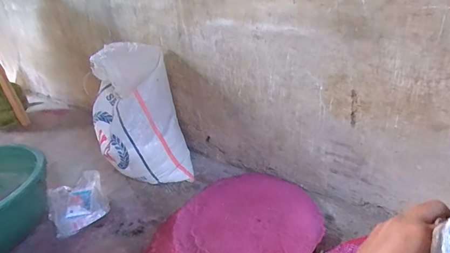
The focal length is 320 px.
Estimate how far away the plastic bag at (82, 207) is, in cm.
102.7
